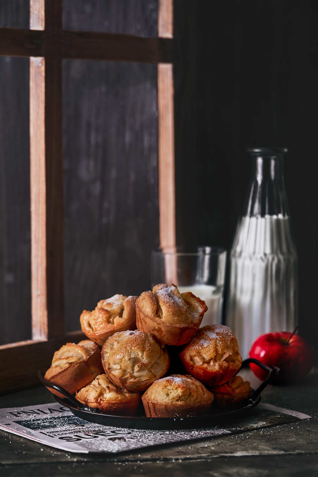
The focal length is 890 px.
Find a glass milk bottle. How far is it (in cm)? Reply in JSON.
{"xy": [263, 256], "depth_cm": 109.7}
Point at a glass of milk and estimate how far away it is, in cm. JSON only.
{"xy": [194, 275], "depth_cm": 111.3}
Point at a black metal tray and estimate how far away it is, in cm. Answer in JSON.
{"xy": [159, 420], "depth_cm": 83.6}
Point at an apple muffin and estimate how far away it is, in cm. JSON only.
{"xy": [177, 397], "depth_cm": 83.1}
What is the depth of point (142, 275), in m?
1.342
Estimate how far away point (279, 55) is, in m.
1.175
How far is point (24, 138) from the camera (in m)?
1.288
